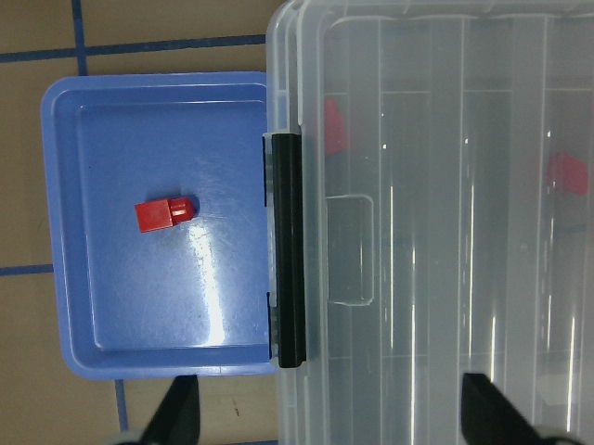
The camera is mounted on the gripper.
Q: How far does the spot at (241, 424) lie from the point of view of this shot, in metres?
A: It's roughly 0.513 metres from the lens.
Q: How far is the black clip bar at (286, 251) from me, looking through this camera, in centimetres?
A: The black clip bar at (286, 251) sits about 32.0 centimetres away.
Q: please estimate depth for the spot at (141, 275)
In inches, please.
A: About 19.4 inches from the camera.
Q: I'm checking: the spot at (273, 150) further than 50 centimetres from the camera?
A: No.
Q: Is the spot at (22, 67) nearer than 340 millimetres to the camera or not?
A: No.
